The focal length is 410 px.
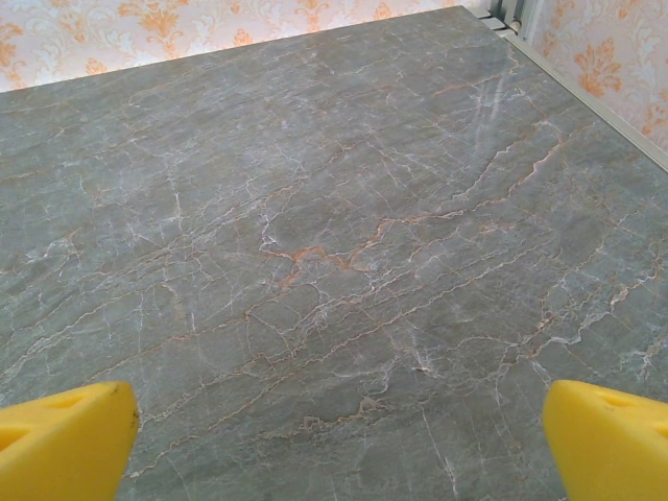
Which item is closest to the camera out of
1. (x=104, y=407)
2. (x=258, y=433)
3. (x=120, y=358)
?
(x=104, y=407)

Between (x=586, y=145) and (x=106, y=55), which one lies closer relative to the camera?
(x=586, y=145)

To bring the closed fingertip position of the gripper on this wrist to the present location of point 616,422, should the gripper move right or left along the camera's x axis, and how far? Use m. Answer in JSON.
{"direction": "right", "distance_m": 0.048}

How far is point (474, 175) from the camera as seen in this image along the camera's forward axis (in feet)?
0.78

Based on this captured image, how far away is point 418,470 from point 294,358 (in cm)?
6.4

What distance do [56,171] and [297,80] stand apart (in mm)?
186

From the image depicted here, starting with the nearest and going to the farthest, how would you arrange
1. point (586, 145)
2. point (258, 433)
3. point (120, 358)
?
1. point (258, 433)
2. point (120, 358)
3. point (586, 145)

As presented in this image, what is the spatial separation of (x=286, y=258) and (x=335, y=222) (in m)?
0.03

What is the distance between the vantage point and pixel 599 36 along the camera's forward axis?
0.35 meters

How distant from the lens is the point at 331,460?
0.15m

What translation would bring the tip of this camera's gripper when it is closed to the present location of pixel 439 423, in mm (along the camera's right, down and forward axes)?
(38, 31, 60)

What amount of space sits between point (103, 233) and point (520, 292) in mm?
225

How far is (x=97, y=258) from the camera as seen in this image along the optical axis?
0.723 ft

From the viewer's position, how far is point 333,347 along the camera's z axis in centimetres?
17.7

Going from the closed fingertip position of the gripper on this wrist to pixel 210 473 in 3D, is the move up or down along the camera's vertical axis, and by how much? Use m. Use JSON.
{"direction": "down", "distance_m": 0.048}

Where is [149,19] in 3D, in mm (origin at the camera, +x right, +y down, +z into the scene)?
(-172, -207, 368)

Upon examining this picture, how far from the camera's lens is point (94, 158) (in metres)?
0.28

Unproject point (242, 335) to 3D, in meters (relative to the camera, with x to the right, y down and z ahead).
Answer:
(-0.043, 0.040, 0.184)

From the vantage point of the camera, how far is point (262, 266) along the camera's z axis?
20.8 cm

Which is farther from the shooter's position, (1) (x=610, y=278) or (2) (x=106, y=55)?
(2) (x=106, y=55)

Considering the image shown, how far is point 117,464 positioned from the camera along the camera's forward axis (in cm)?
8.8

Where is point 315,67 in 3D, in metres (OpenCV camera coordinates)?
(-0.019, -0.150, 0.338)

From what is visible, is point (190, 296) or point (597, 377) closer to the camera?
point (597, 377)

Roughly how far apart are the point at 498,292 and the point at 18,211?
28.3 centimetres

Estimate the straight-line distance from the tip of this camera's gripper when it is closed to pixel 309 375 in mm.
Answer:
79

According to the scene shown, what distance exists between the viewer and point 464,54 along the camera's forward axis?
33.1 centimetres

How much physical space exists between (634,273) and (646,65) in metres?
0.22
